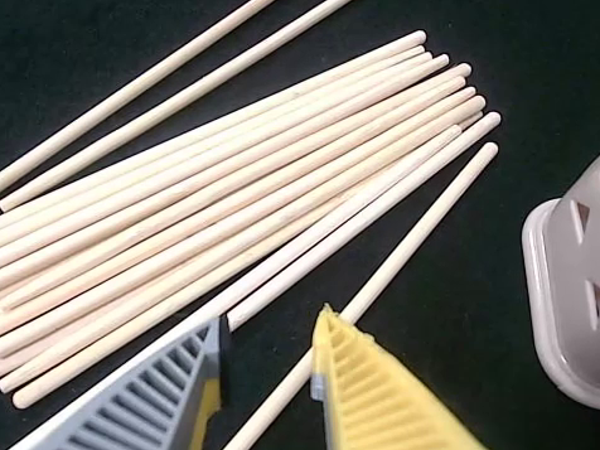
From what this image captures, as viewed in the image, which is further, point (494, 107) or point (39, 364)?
point (494, 107)

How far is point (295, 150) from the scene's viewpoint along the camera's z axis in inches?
8.05

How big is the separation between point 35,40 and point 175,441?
0.192 meters

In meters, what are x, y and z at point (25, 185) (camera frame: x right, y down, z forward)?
(-0.095, -0.014, 0.193)

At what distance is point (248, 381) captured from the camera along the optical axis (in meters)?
0.174

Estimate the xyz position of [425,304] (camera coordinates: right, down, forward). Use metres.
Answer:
(0.041, 0.026, 0.191)

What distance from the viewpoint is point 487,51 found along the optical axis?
0.245 metres

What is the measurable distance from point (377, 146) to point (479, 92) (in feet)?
0.179

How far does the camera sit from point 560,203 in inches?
7.62

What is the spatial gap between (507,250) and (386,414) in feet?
0.395

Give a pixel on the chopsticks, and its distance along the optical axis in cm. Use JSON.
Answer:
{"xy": [204, 190], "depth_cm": 19.5}

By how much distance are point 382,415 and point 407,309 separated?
93mm

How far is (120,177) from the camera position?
7.75 inches

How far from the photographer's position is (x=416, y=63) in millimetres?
231

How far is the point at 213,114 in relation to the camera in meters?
0.218

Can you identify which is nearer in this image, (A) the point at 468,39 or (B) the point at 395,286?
(B) the point at 395,286

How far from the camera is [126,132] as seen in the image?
0.680 feet

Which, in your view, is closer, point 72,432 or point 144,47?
point 72,432
